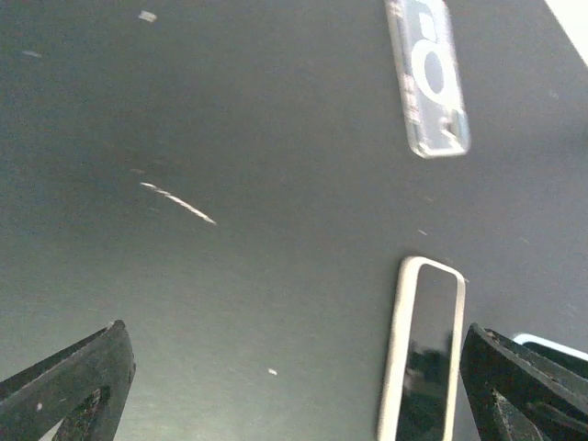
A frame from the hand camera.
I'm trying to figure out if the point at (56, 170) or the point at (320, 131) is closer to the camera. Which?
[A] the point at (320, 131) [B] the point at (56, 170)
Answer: B
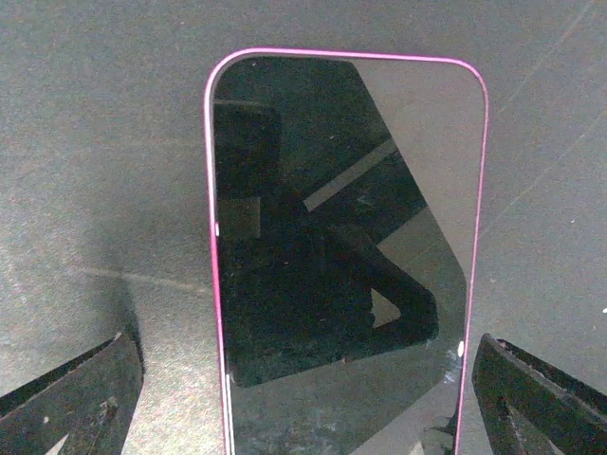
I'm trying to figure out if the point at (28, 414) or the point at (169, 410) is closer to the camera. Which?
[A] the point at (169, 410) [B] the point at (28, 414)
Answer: B
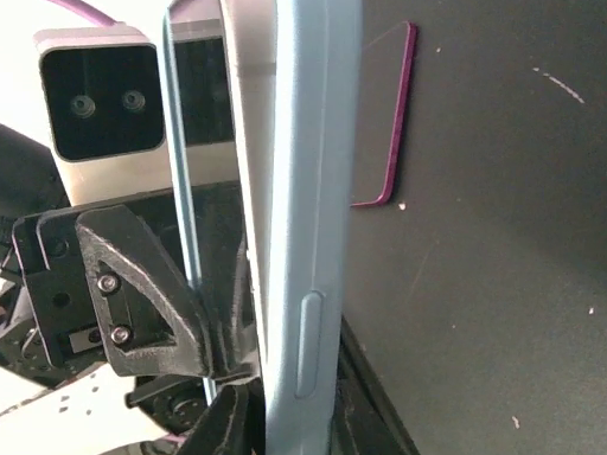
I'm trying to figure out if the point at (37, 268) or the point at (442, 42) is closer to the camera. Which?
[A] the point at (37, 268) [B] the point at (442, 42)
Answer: A
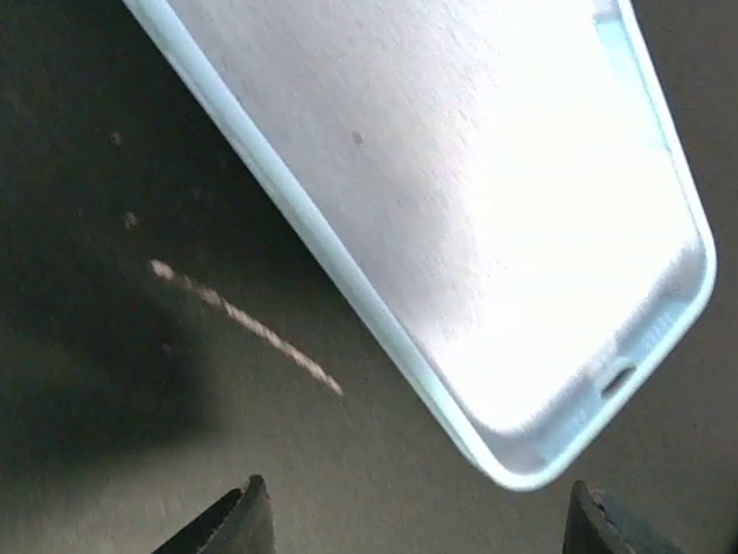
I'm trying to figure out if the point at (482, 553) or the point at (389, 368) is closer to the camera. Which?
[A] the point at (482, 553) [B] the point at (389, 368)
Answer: B
